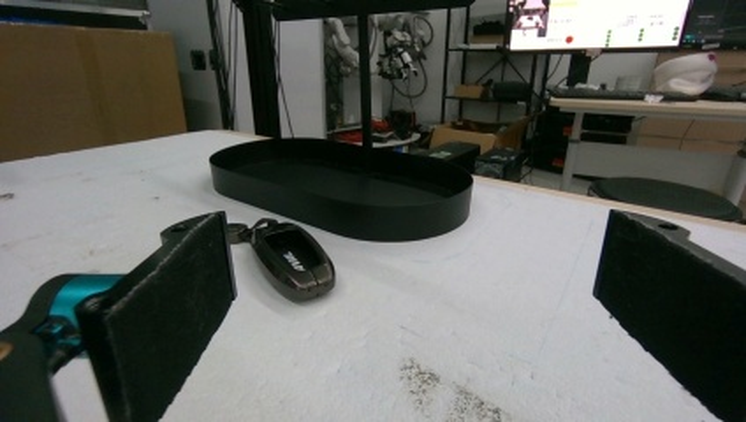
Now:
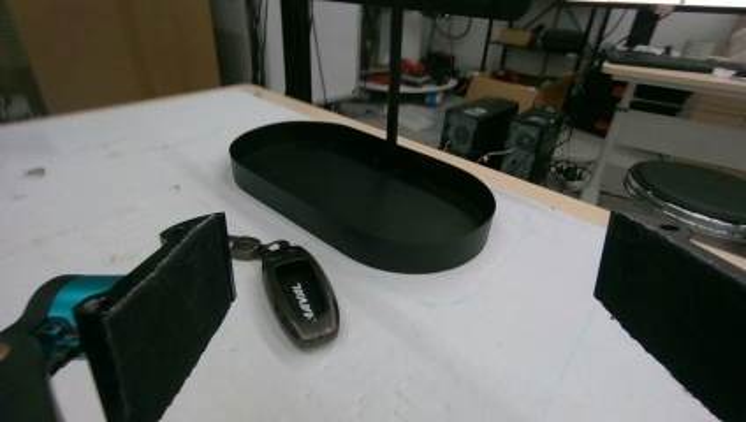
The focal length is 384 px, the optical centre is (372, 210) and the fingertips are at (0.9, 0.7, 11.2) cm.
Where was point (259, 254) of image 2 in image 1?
[246, 235]
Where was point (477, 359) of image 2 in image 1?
[476, 296]
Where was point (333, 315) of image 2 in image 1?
[328, 268]
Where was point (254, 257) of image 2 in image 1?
[241, 240]
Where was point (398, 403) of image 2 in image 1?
[403, 334]
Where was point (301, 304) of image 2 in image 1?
[294, 266]
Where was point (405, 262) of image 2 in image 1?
[394, 232]
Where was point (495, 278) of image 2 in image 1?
[482, 239]
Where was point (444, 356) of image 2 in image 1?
[443, 296]
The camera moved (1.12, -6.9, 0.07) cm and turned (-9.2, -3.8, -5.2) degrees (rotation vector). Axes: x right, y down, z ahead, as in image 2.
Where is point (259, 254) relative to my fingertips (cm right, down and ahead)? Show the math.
Same point in image 1: (246, 235)
Lens distortion: small
Corrected for the turn = (246, 235) rotated by (9.2, 3.8, 5.2) degrees = (274, 163)
Parallax in y = 163 - 254 = -91 px
Pixels from centre = 163 - 210 = -47 px
Depth = (focal length × move down - pixels from centre × move ahead) / parallax = (384 × (-6.9) - (-47) × 0.07) / (-91) = (-2649.6 - (-3.29)) / (-91) = -2646.31 / (-91) = 29.1 cm
Right of the camera = (x - centre x) × depth / focal length = (259 - 372) × 29.1 / 384 = -8.6 cm
Down from the camera = (y - centre y) × depth / focal length = (254 - 210) × 29.1 / 384 = 3.3 cm
From the fingertips = (right, down, depth) - fingertips = (-8.6, 3.3, 29.1) - (0.9, 0.7, 11.2) = (-9.5, 2.6, 17.9) cm
Between the fingers? no
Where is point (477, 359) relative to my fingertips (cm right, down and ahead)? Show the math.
Same point in image 1: (476, 296)
Lens distortion: small
Corrected for the turn = (476, 296) rotated by (9.2, 3.8, 5.2) degrees = (495, 244)
Parallax in y = 244 - 359 = -115 px
Pixels from centre = 244 - 210 = 34 px
Depth = (focal length × move down - pixels from centre × move ahead) / parallax = (384 × (-6.9) - 34 × 0.07) / (-115) = (-2649.6 - 2.38) / (-115) = -2651.98 / (-115) = 23.1 cm
Right of the camera = (x - centre x) × depth / focal length = (477 - 372) × 23.1 / 384 = 6.3 cm
Down from the camera = (y - centre y) × depth / focal length = (359 - 210) × 23.1 / 384 = 9.0 cm
From the fingertips = (right, down, depth) - fingertips = (6.3, 9.0, 23.1) - (0.9, 0.7, 11.2) = (5.4, 8.3, 11.9) cm
Between the fingers? no
